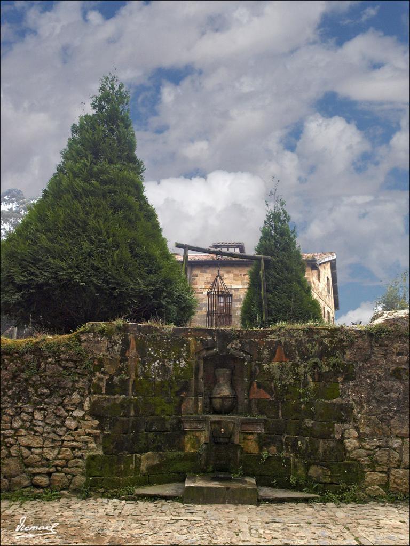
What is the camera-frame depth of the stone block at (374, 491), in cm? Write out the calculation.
Edges: (365, 491), (385, 492)
Real size across the line of sight ≈ 33.4 cm
Apparent size = √((385 − 365)² + (492 − 491)²) = 20 px
Focal length ≈ 490 px
Distance = focal length × real size / apparent size = 490 × 33.4 / 20 = 818.3 cm
